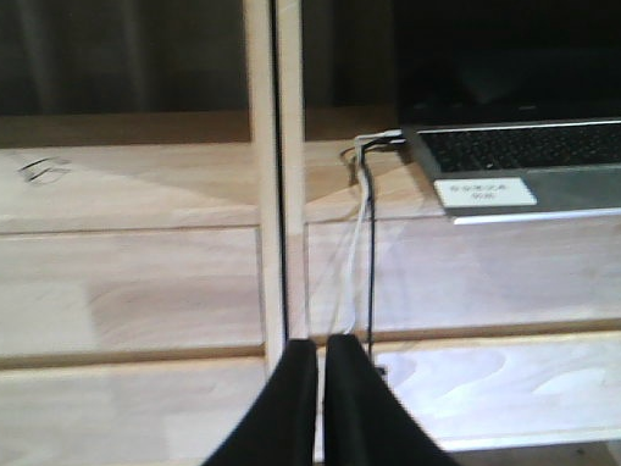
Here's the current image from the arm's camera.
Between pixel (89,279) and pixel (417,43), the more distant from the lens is pixel (417,43).
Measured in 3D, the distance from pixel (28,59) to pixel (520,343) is 0.741 m.
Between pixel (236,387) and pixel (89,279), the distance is 0.186 m.
